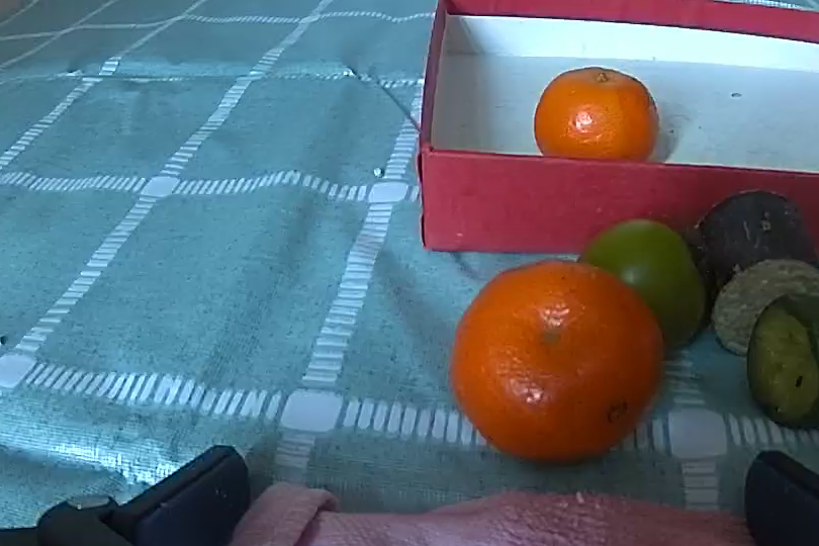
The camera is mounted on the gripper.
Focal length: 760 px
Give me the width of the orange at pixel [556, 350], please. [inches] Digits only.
1.7
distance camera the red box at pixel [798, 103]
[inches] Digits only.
13.3
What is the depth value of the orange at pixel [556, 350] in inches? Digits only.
5.7
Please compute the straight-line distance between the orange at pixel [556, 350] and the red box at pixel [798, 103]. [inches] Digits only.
9.9
